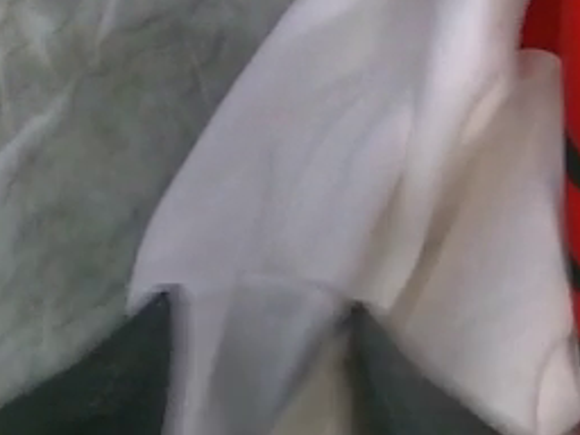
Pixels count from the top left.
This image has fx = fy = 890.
[request] What's the camera depth reading for point [132, 236], in millimeters? Roughly is fine.
[reply] about 177 millimeters
[request] What is the Euclidean distance between point [57, 354] and point [293, 123], in millimeters? Roughly is fine.
[reply] about 68 millimeters
[request] How far is point [189, 30] from me, looking through this camera, in millimeters? Roughly is fine.
[reply] about 171 millimeters
[request] Where along the depth axis is point [293, 123], counting from the camera, in millimeters? Roughly is fine.
[reply] about 157 millimeters
[request] Say which is more distant from the camera: point [21, 429] or point [519, 211].
[reply] point [519, 211]
[request] I'd like to know the distance between point [456, 429] and point [132, 236]. Answer in millimeters. Roughly is fine.
[reply] about 101 millimeters
